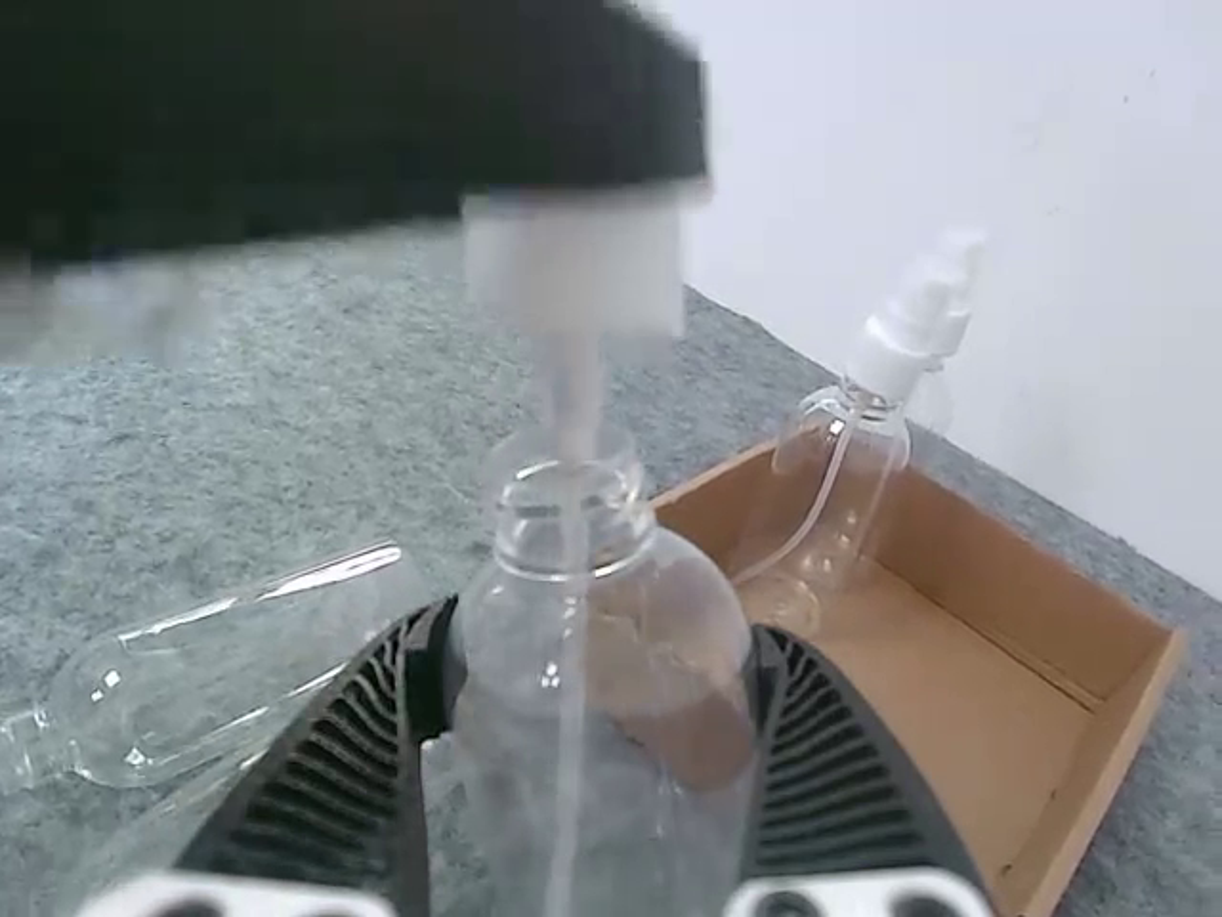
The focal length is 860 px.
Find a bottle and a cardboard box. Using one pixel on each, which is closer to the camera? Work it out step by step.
Bottle: at (163, 696), depth ~ 25.9 cm
Cardboard box: at (1016, 677), depth ~ 33.8 cm
Depths: 25.9 < 33.8
Closer: bottle
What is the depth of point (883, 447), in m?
0.278
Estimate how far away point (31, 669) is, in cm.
25.6
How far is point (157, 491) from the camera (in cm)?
32.2
